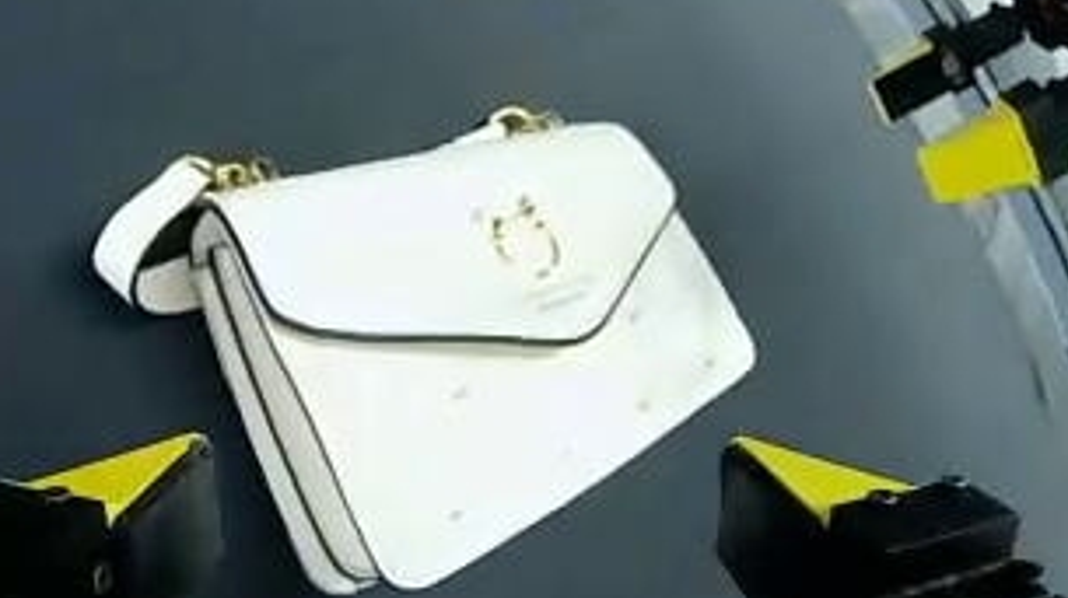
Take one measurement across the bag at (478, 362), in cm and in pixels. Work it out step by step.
True span ≈ 13.6 cm
Opposite edges: (346, 168), (572, 500)
Apparent span = √((572 − 346)² + (500 − 168)²) = 402 px
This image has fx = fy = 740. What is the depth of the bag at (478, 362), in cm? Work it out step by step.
Depth = focal length × true span ÷ apparent span = 740 × 13.6 ÷ 402 = 25.0 cm
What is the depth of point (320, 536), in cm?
19.9
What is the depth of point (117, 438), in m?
0.219
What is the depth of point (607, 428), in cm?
25.1
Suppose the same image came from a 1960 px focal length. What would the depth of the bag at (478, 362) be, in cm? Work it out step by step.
Depth = focal length × true span ÷ apparent span = 1960 × 13.6 ÷ 402 = 66.3 cm
